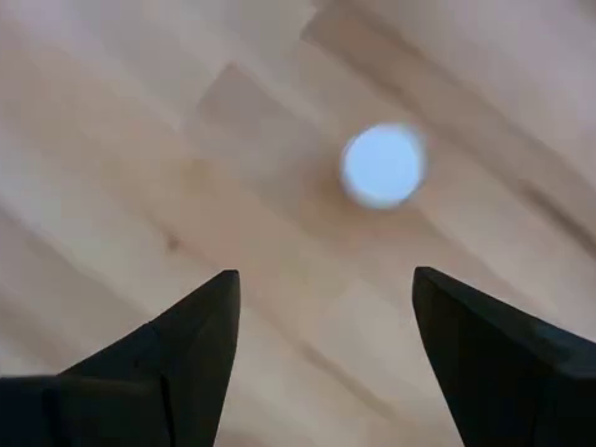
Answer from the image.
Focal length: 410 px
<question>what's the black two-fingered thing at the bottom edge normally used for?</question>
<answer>gripping and picking up objects</answer>
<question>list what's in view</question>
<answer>A small whitish item on a wooden surface, with two black gripper fingers at the bottom.</answer>
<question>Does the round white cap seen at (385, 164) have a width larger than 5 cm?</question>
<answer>no</answer>
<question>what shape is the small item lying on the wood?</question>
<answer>It looks round, like a disc.</answer>
